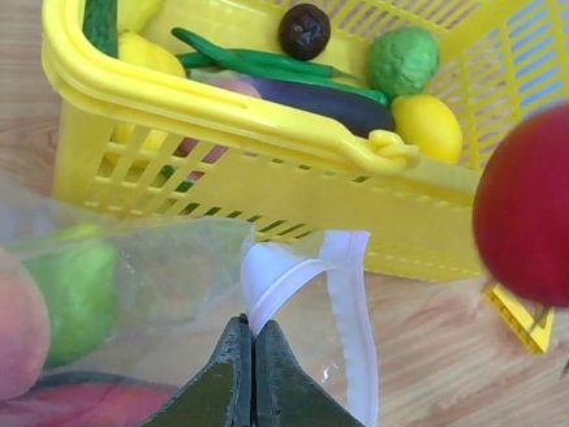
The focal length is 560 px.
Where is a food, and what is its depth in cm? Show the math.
Pixel: (305, 22)
Opposite edges: (291, 56), (316, 7)
Span in the image = sqrt((316 - 291)^2 + (56 - 7)^2) = 55 px
Actual span ≈ 4.9 cm
Depth = focal length * actual span / span in the image = 560 * 4.9 / 55 = 49.9 cm
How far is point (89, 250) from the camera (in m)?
0.29
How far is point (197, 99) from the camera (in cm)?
20.7
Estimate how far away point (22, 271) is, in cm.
25.5
